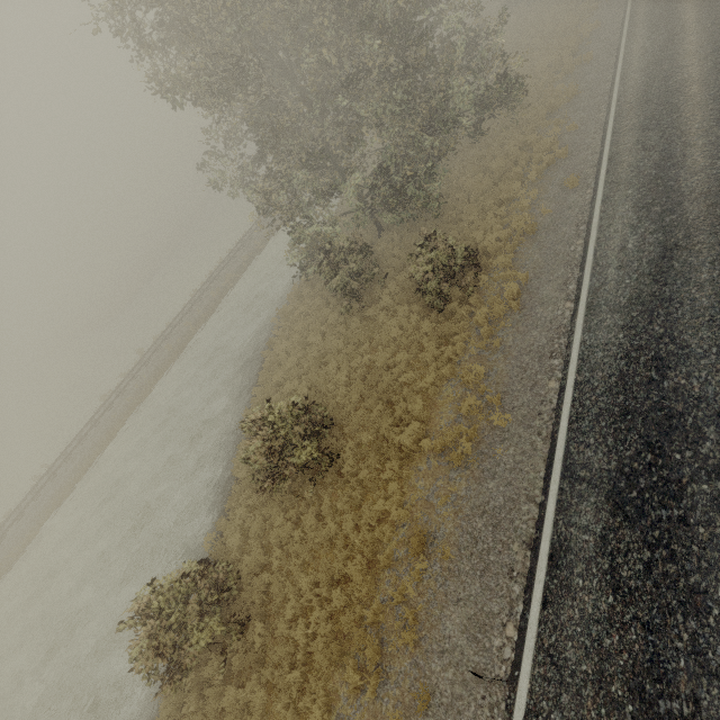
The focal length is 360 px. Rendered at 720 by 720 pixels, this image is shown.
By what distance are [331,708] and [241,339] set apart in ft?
65.2

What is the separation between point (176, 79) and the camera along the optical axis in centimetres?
1345

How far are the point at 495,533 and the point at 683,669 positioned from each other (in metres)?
3.48

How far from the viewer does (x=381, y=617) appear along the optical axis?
862cm

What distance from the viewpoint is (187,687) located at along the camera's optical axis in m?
9.04

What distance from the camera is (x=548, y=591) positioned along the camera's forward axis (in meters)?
7.16

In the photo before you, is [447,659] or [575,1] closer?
[447,659]

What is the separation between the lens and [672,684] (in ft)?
18.4

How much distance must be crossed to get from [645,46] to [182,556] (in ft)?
103

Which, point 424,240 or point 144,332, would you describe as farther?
point 144,332

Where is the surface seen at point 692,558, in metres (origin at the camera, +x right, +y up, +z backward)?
(5.81, -3.47, -6.29)

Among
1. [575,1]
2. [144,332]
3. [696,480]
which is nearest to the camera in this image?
[696,480]

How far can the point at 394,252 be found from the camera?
1870cm

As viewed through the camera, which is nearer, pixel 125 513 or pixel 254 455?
pixel 254 455

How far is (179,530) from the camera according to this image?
1555 centimetres

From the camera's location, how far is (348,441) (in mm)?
13000

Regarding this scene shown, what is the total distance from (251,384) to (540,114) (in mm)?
21197

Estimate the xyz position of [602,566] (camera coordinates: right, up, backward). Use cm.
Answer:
(465, -396, -691)

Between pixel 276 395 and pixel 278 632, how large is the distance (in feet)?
29.9

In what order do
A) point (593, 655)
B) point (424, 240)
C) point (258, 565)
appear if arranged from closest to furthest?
point (593, 655), point (258, 565), point (424, 240)
